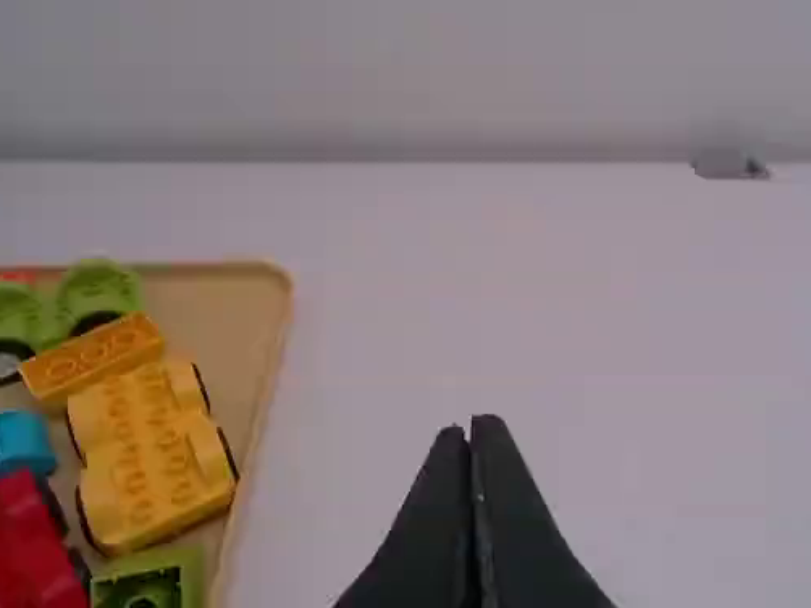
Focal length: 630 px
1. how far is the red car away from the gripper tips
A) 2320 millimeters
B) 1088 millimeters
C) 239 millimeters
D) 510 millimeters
C
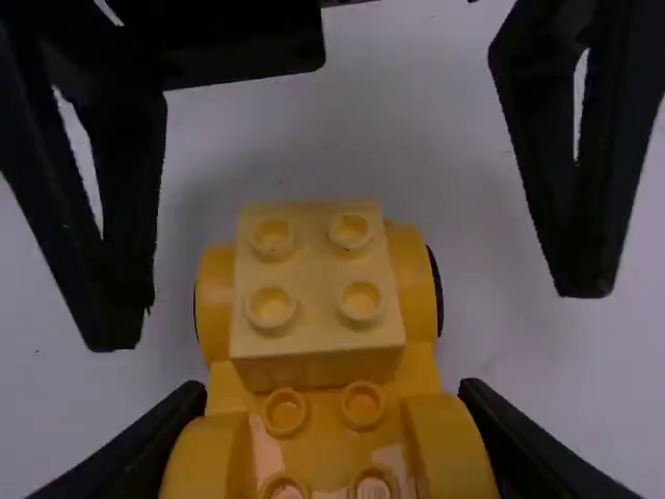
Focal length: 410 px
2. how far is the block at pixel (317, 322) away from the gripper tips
27 millimeters
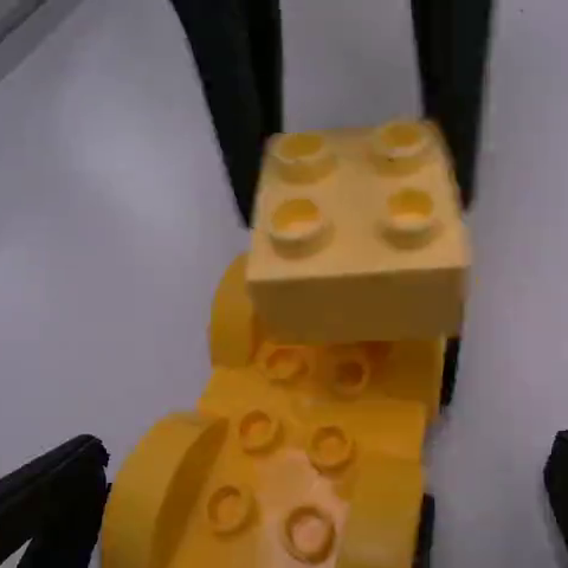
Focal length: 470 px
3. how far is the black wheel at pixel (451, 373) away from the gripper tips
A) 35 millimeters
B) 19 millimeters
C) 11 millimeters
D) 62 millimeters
A
